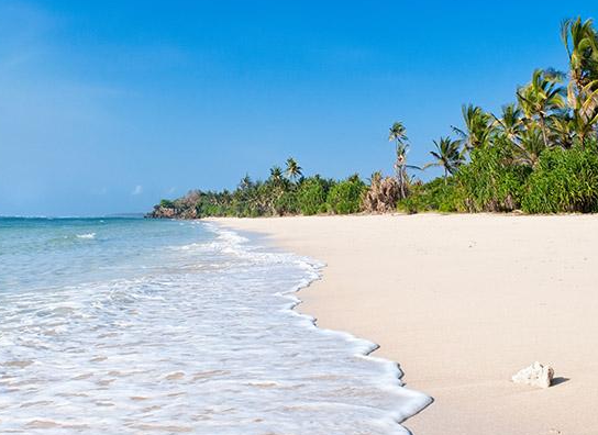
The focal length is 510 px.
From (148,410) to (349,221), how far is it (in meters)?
40.7

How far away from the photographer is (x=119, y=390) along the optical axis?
3.44 meters

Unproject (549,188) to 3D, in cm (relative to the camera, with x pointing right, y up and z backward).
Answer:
(1452, 169, -2942)

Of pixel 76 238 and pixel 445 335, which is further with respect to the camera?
pixel 76 238

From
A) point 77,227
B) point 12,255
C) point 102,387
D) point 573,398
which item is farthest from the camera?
point 77,227

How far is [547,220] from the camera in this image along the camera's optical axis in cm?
2287

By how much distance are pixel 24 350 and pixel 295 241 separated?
1764 cm

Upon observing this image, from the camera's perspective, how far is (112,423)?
285 centimetres

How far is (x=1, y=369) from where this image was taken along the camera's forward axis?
13.4ft

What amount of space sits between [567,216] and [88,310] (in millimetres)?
24324

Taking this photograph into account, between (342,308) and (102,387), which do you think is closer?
(102,387)

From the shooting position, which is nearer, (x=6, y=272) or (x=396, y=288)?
(x=396, y=288)

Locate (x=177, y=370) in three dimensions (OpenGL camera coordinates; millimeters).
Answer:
(-910, -1151, -3861)

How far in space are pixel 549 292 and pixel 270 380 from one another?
13.2 ft

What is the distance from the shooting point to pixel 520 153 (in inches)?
1560

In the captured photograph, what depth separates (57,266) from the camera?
13470 mm

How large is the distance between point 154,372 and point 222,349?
77 centimetres

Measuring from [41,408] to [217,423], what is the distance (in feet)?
3.91

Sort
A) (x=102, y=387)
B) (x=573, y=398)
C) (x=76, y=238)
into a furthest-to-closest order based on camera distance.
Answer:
(x=76, y=238), (x=102, y=387), (x=573, y=398)

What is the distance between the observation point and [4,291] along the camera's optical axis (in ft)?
28.9

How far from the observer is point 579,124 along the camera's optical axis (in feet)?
112

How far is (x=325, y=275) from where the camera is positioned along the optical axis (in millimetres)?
9603

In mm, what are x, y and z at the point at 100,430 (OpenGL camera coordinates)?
(-1062, -1140, -2764)
